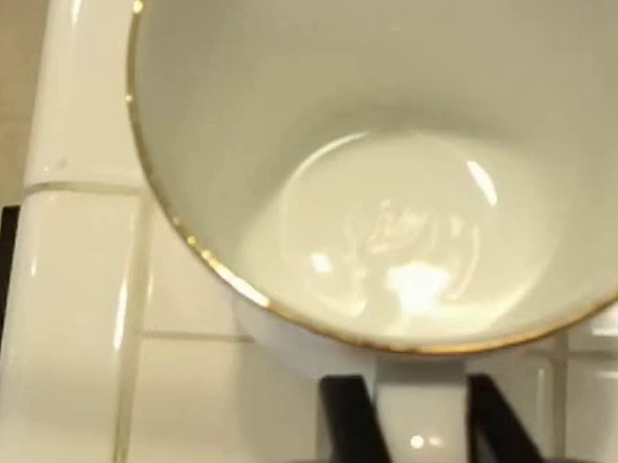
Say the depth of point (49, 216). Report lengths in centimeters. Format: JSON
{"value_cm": 29}
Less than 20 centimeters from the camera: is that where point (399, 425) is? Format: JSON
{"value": true}
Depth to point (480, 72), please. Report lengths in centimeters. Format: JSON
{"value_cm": 21}
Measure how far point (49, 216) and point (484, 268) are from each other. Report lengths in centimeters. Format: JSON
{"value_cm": 13}
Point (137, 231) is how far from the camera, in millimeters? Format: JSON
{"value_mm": 286}
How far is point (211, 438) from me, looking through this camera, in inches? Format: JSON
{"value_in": 11}
